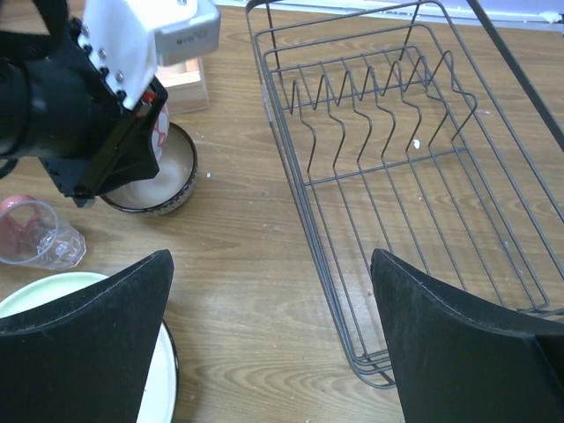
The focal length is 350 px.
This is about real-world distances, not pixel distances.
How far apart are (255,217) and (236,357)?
15.3 cm

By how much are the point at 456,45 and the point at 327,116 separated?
9.13 inches

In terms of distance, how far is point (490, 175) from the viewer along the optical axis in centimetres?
42.5

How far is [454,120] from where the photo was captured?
451mm

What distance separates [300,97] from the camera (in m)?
0.470

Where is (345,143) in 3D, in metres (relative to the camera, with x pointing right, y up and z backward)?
(0.079, 0.090, -0.443)

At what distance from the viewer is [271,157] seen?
436 millimetres

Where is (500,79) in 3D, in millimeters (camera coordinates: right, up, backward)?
(303, 188, -481)

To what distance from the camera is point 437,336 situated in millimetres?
85

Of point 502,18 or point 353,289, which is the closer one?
point 353,289

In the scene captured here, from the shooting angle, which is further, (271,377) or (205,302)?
(205,302)

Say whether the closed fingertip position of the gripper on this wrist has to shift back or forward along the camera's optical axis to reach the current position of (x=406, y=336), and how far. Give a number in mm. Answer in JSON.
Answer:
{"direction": "back", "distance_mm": 42}

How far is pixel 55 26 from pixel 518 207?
1.546 ft

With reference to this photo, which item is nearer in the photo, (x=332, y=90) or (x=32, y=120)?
(x=32, y=120)

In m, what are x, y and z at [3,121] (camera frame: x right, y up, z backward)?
(-0.134, 0.044, -0.163)

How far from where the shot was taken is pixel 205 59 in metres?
0.494

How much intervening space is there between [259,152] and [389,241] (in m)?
0.192

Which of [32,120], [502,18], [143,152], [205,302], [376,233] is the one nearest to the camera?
[32,120]

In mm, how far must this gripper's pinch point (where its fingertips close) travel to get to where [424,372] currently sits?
75

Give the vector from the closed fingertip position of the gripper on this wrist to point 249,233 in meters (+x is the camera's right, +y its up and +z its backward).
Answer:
(-0.034, -0.004, -0.250)

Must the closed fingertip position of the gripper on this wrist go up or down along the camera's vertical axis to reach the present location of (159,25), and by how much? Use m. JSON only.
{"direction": "up", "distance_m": 0.116}

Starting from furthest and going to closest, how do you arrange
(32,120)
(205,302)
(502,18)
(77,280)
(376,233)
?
(502,18)
(376,233)
(205,302)
(77,280)
(32,120)

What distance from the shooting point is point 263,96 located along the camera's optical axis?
1.531 ft

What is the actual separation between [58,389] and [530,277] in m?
0.445

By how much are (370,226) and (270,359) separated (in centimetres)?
18.2

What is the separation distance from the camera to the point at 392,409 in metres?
0.334

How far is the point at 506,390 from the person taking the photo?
61mm
